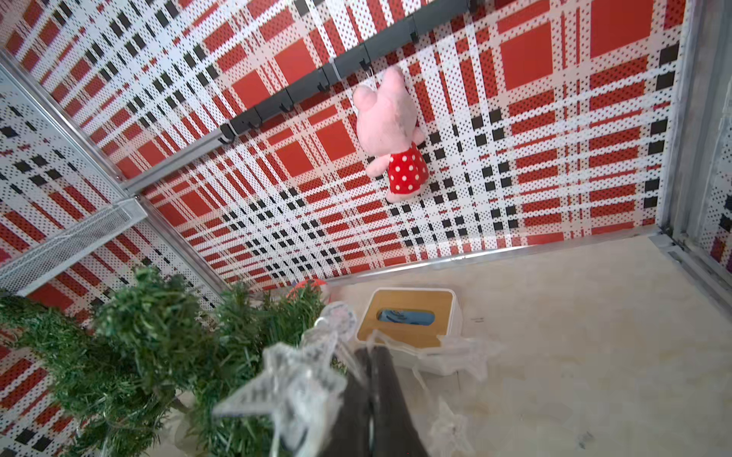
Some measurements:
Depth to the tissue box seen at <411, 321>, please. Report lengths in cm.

46.7 centimeters

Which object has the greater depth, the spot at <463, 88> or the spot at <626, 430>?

the spot at <463, 88>

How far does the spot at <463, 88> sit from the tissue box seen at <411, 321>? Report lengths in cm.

39.7 centimeters

